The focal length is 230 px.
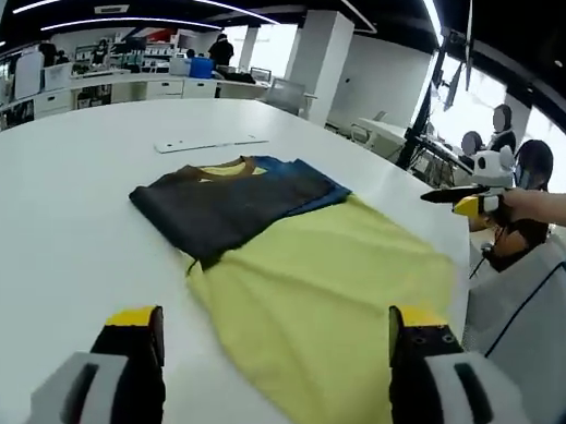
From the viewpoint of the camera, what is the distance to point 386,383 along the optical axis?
0.147m

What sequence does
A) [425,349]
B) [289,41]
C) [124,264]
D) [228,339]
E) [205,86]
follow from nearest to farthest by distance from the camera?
1. [425,349]
2. [228,339]
3. [124,264]
4. [205,86]
5. [289,41]

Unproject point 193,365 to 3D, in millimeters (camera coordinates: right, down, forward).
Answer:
(-64, 114, 132)

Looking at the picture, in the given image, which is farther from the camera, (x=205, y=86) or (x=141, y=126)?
(x=205, y=86)

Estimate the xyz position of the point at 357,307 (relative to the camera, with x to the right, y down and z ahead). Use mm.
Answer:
(77, 98, 214)

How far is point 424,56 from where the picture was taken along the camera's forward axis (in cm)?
325.9

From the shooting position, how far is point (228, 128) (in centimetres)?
61.1

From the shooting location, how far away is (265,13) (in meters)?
4.099

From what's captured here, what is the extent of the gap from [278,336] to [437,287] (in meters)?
0.252

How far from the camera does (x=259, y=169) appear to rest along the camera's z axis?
1.367 feet

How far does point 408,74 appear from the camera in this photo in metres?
3.641

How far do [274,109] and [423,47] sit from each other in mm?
4685

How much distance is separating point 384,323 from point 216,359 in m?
0.168

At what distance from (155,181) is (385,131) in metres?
2.233

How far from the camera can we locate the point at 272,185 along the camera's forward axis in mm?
370

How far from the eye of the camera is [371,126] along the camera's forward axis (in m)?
2.153

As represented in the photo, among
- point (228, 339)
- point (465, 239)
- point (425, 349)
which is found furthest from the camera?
point (465, 239)

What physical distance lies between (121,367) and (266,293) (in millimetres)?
159

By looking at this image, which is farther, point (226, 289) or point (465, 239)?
point (465, 239)

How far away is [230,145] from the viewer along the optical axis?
502 mm

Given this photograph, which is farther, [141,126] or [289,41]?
[289,41]

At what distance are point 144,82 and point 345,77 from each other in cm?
433.1

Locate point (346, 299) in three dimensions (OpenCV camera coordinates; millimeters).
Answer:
(66, 90, 220)
